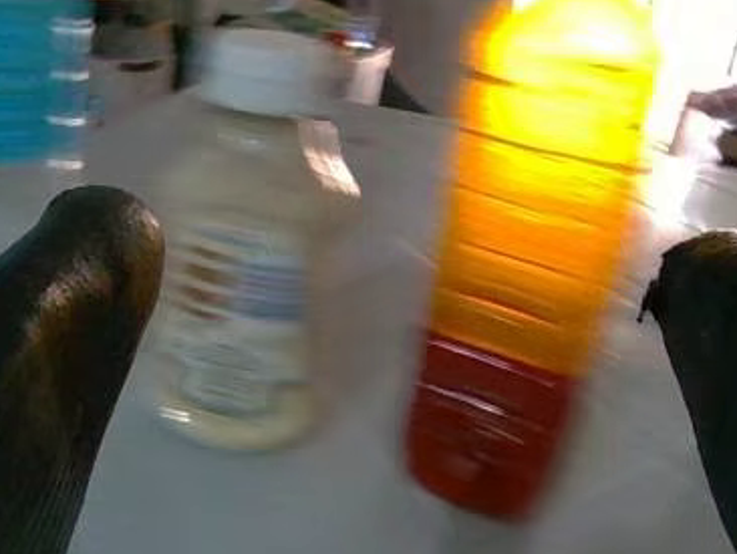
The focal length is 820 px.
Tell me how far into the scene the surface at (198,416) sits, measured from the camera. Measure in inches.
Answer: Around 9 inches
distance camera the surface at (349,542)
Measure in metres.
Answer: Around 0.24 metres
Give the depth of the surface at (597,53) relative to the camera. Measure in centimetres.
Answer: Around 20 centimetres
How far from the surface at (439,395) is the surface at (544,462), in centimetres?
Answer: Around 3 centimetres
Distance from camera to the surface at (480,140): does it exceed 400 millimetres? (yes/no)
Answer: No
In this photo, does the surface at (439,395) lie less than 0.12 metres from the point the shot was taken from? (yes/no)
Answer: No
